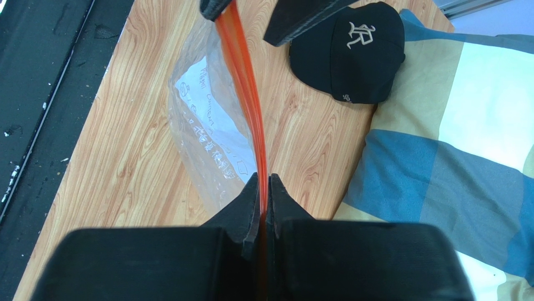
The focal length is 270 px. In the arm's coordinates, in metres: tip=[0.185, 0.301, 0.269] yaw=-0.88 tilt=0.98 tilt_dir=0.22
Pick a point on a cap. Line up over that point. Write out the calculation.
Cap: at (354, 53)
Where the gripper would land: (160, 155)
Gap right in the image ≈ 0.293 m
Gap up in the image ≈ 0.160 m
Image right, in the arm's axes = (cos(yaw), sin(yaw)) = (cos(-0.88), sin(-0.88)) = (0.637, -0.771)
Image up, in the arm's axes = (-sin(yaw), cos(yaw)) = (0.771, 0.637)
Move = gap right × image right + gap up × image up = 0.293 × (0.637, -0.771) + 0.160 × (0.771, 0.637) = (0.310, -0.124) m
Goal = tip + move = (0.185, 0.301) + (0.310, -0.124) = (0.495, 0.177) m
Length of the move = √(0.310² + (-0.124)²) = 0.334 m
Already lined up (within 0.02 m)? 0.334 ≥ 0.02, so no
